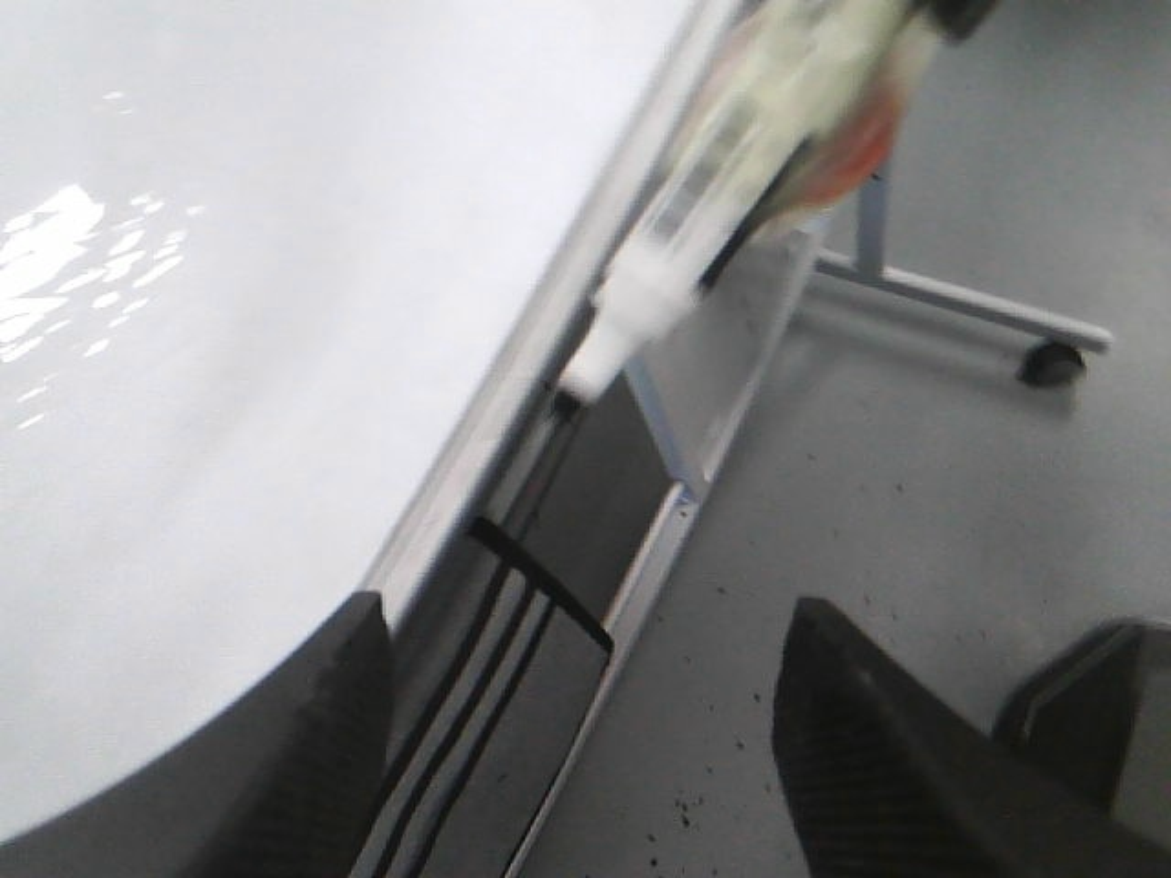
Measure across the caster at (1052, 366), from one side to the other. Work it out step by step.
Real size ~ 5.7 cm
Opposite edges: (1052, 342), (1052, 388)
Size in the image = 388 - 342 = 46 px
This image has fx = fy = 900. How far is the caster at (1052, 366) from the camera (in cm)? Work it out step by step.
Depth = focal length * real size / size in the image = 900 * 5.7 / 46 = 111.5 cm
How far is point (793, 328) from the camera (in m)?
1.26
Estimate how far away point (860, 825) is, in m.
0.09
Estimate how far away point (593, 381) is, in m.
0.13
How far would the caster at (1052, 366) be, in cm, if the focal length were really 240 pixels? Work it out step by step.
Depth = focal length * real size / size in the image = 240 * 5.7 / 46 = 29.7 cm
